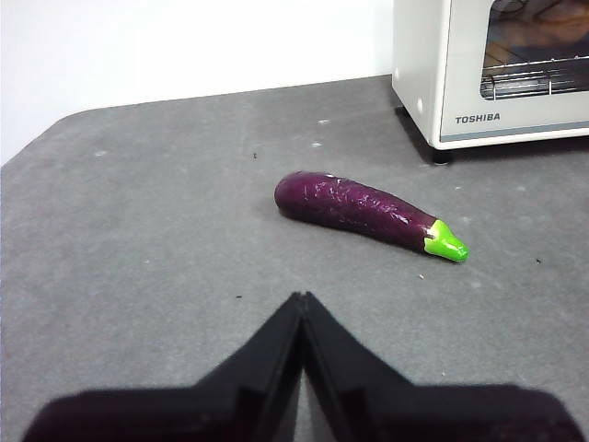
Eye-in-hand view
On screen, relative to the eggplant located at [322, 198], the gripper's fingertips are lower.
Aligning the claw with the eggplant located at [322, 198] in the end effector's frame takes 0.7 inches right and 1.3 inches down.
